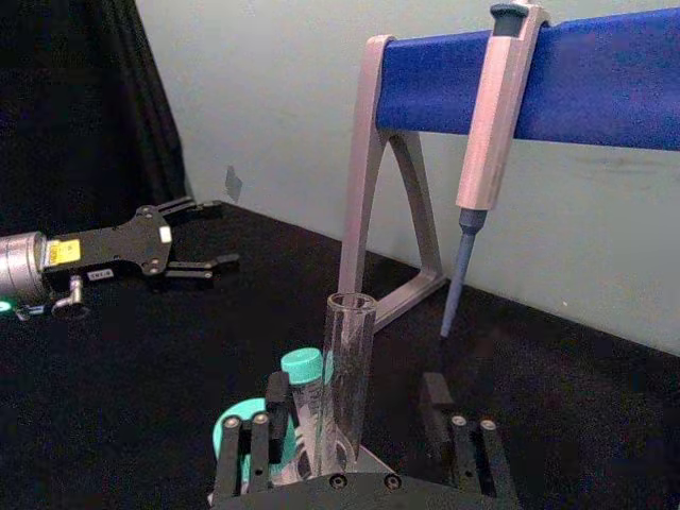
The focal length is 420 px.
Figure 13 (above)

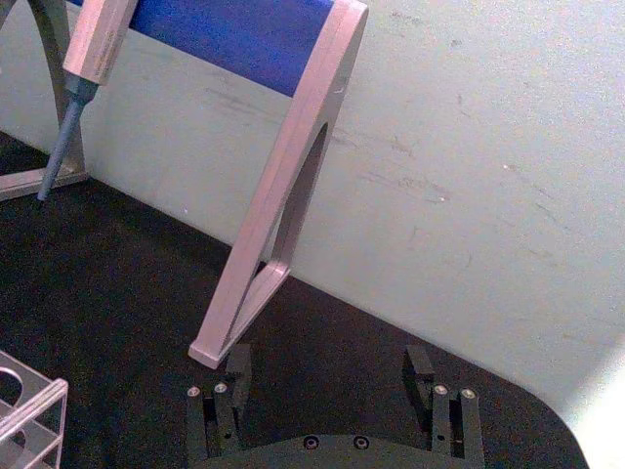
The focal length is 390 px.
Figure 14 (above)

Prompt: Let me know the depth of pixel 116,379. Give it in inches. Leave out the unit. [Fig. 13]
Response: 15.8

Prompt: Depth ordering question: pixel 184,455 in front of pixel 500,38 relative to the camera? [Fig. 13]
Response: No

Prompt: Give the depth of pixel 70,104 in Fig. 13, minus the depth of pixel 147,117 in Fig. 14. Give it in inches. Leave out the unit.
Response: 15.1

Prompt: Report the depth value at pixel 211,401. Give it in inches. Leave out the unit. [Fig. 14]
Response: 5.3

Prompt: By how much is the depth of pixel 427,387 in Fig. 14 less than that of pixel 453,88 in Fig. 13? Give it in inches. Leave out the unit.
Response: 6.1

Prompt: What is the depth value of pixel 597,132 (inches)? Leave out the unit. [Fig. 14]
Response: 13.1

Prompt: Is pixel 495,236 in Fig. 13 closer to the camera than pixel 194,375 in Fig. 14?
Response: No

